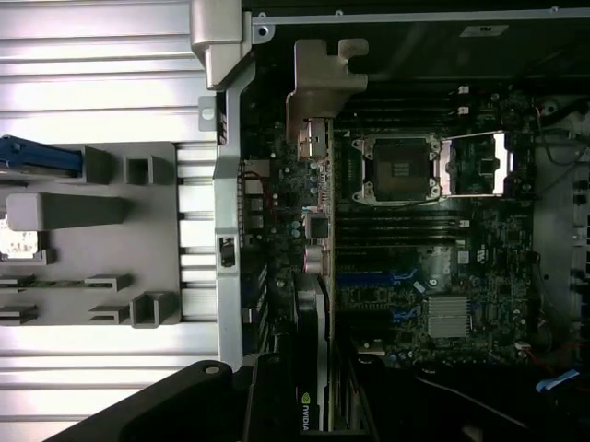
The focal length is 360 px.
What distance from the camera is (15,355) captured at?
427mm

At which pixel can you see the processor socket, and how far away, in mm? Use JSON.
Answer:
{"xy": [399, 167], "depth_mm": 382}

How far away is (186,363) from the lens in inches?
16.49

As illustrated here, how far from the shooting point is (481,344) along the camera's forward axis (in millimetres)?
393

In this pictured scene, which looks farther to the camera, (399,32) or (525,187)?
(525,187)

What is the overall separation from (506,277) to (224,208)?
31.9cm

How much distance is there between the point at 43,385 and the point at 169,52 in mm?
416

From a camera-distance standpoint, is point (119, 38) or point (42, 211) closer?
point (42, 211)

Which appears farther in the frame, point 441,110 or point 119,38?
point 119,38

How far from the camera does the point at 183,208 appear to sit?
16.19 inches

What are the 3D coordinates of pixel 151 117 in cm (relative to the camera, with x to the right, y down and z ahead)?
(-16.0, -12.1, 40.5)

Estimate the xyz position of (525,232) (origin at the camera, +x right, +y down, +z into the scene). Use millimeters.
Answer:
(247, 8, 385)

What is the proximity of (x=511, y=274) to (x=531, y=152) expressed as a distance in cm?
13.2

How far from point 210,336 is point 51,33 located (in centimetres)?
38.8

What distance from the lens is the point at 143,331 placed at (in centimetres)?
41.8

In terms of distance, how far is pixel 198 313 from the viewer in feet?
1.368

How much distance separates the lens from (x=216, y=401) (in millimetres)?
95

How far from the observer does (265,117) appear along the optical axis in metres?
0.384
